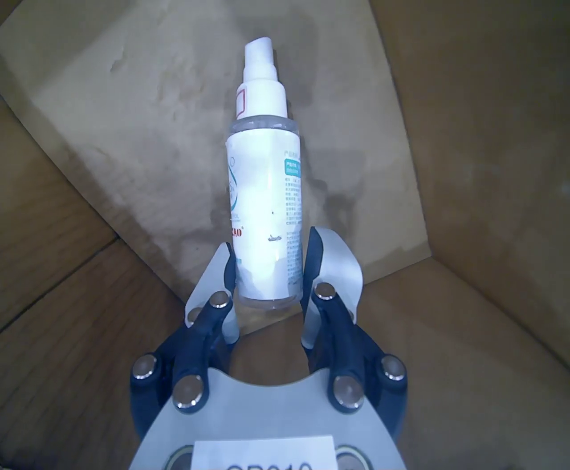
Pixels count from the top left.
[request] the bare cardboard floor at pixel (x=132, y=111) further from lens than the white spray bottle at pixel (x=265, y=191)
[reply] Yes
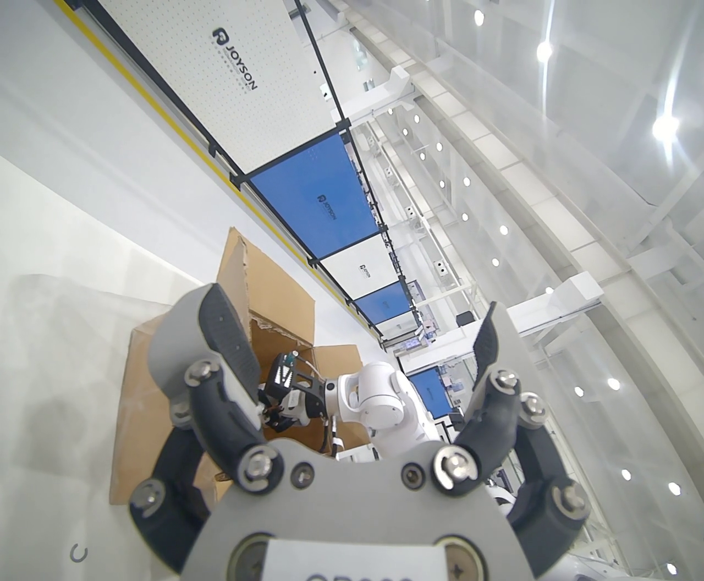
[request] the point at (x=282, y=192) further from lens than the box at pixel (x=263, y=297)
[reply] Yes
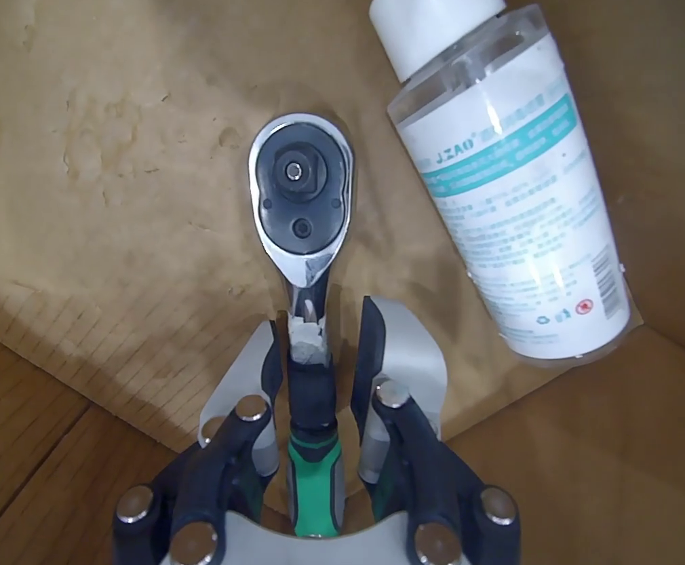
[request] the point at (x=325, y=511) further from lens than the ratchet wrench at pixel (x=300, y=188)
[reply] Yes
